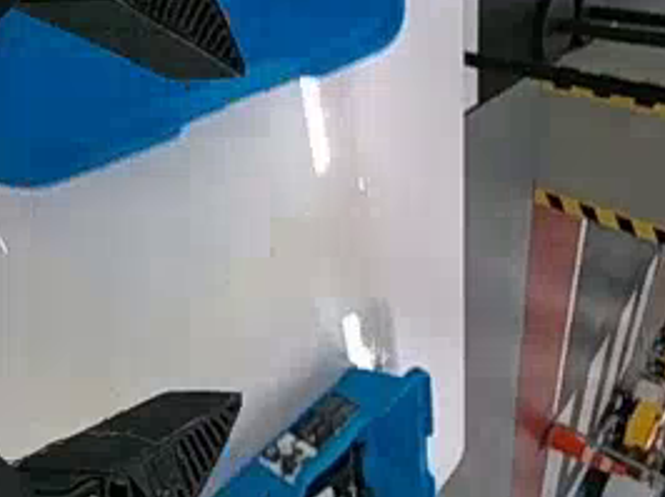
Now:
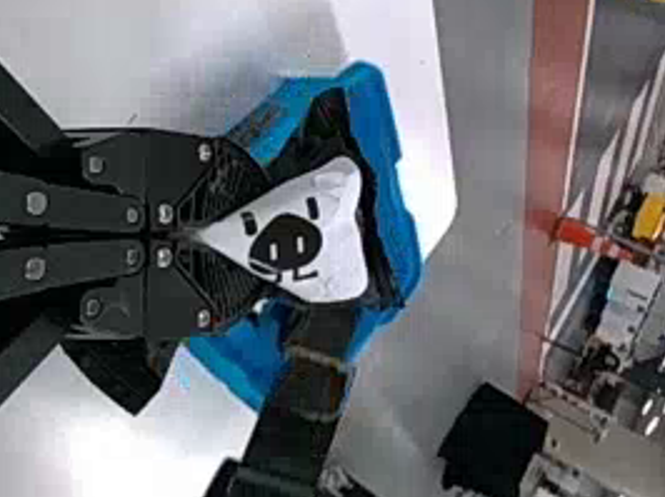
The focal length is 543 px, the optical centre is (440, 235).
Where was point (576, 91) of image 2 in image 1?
[569, 297]
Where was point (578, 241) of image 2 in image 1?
[568, 448]
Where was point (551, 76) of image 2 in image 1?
[546, 282]
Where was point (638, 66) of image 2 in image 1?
[626, 273]
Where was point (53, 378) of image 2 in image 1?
out of view
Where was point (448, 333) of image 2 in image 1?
out of view
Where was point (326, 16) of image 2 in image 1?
[386, 317]
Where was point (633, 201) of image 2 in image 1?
[624, 406]
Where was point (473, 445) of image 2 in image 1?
out of view
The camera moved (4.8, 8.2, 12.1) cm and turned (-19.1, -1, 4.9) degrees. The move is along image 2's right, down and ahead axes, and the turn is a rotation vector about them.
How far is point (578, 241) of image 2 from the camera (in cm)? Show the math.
Same point in image 1: (568, 448)
Lens distortion: small
Without the rotation = (568, 448) rotated by (19.1, 1, -4.9) degrees = (579, 247)
Shift in y = 247 − 241 = 6 px, too small to triangulate
Depth by eye ≈ 505.2 cm
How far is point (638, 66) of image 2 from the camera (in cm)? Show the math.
Same point in image 1: (626, 273)
Lens distortion: small
Without the rotation = (626, 273) rotated by (19.1, 1, -4.9) degrees = (639, 71)
Shift in y = 71 − 66 = 5 px, too small to triangulate
Depth by eye ≈ 538.4 cm
